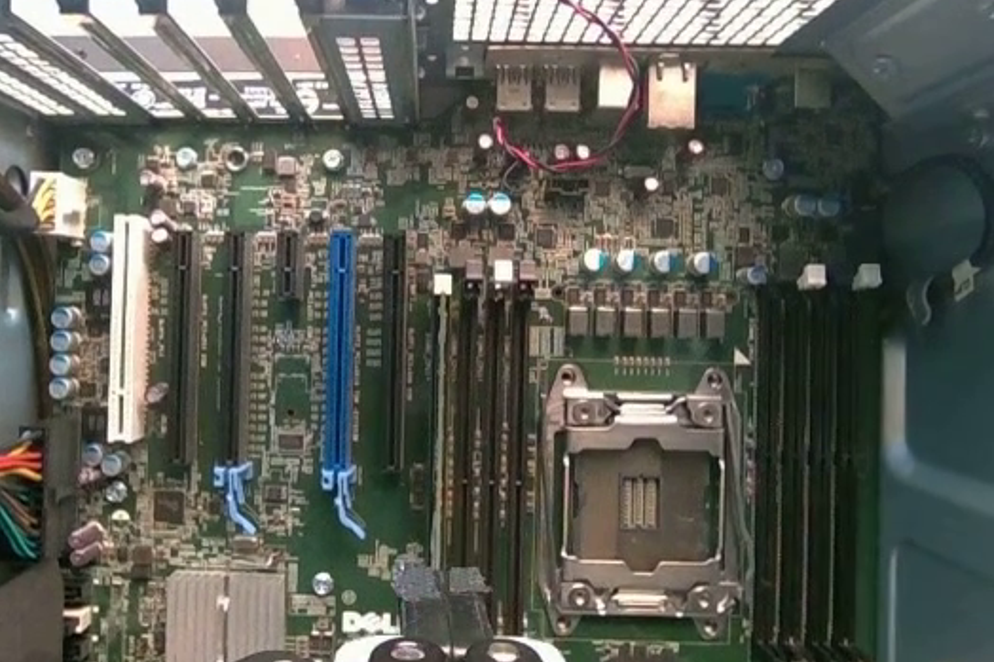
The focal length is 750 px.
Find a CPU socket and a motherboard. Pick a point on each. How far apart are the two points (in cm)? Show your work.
CPU socket: pixel (636, 484), depth ~ 28.7 cm
Motherboard: pixel (357, 359), depth ~ 29.4 cm
Difference across the image ~ 11.8 cm
Depth difference = 29.4 - 28.7 = 0.7 cm
Total distance = sqrt(difference across the image**2 + depth difference**2) = sqrt(11.8**2 + 0.7**2) = 11.8 cm
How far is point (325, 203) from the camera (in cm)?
29.6
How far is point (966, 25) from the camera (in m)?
0.191
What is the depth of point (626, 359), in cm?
29.0
